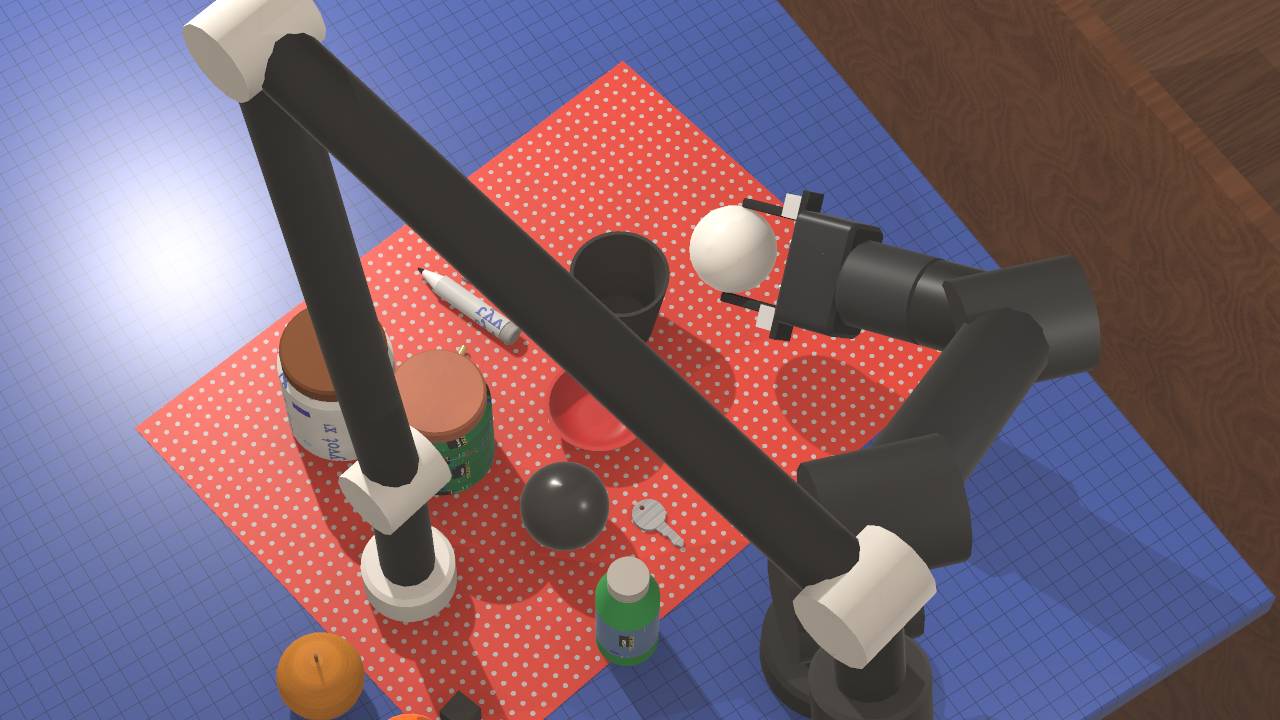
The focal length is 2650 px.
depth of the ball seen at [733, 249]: 2.0 meters.
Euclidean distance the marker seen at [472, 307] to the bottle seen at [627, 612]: 0.3 meters.
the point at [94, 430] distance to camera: 2.0 meters.
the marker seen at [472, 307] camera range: 2.1 meters.
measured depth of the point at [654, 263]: 2.0 meters.
